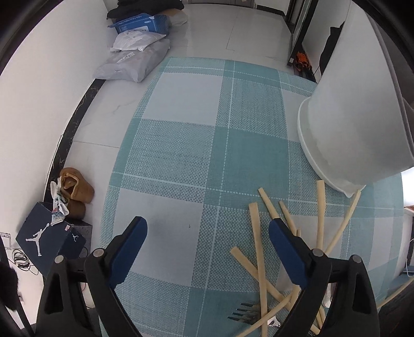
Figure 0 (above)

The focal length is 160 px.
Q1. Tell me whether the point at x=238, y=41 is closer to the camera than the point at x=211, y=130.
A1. No.

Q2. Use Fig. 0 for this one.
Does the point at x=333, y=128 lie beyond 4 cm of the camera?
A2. Yes.

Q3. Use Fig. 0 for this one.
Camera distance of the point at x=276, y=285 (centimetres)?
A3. 10.3 cm.

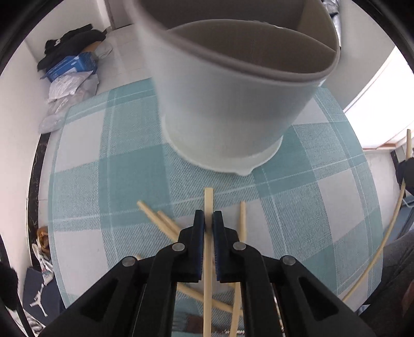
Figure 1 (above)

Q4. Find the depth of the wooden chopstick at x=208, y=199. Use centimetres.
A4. 12.9 cm.

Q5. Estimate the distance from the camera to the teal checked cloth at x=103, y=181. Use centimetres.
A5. 13.0 cm.

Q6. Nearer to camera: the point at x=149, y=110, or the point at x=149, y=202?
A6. The point at x=149, y=202.

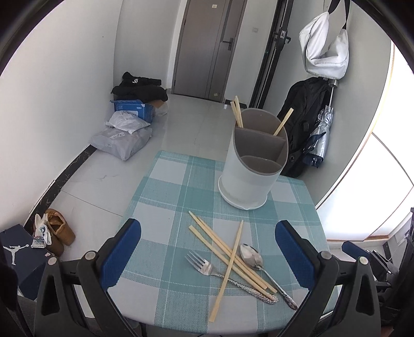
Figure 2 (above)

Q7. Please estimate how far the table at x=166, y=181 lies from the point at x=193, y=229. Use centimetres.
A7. 12.6 cm.

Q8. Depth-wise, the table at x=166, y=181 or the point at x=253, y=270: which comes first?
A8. The point at x=253, y=270.

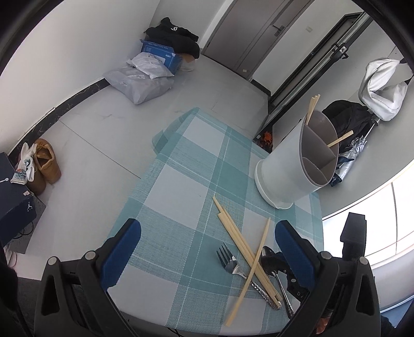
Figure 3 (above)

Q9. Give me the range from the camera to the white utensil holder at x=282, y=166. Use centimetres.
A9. 23.8 cm.

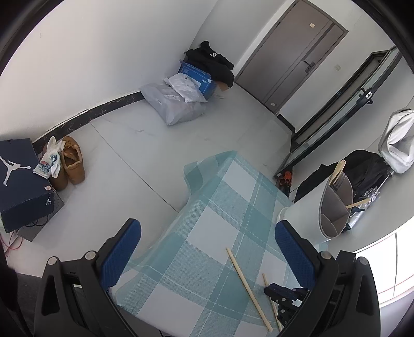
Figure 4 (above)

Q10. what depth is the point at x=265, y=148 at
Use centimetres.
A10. 138.7 cm.

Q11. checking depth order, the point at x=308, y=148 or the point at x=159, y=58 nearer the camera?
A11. The point at x=159, y=58.

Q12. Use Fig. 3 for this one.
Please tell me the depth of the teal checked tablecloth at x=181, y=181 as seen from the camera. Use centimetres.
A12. 22.5 cm.

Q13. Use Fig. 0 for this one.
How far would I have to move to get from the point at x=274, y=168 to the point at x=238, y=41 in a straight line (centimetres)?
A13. 113.4 cm.

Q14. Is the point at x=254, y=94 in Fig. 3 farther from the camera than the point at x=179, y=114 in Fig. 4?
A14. Yes.

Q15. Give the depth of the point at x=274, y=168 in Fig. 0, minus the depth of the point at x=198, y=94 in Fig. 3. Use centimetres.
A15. -105.4 cm.

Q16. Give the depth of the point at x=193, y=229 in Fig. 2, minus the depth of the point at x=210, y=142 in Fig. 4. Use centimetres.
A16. -78.3 cm.

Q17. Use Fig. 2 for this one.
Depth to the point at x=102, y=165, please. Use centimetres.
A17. 89.1 cm.

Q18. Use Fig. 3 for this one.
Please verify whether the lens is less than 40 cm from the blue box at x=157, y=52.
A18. No.

